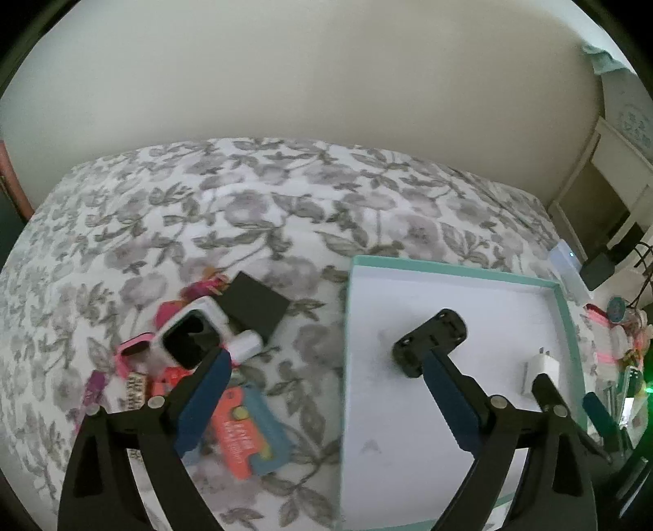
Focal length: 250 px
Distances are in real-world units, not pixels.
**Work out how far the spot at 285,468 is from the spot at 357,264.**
They're about 18.4 centimeters apart.

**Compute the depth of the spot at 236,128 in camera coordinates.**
It's roughly 39.9 centimeters from the lens.

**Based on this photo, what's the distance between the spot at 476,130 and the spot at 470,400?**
About 48.8 centimeters.

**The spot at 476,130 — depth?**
Around 34.7 centimeters.

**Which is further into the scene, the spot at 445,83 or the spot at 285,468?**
The spot at 445,83 is further.

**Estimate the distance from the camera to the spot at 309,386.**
It's roughly 18.8 centimeters from the lens.

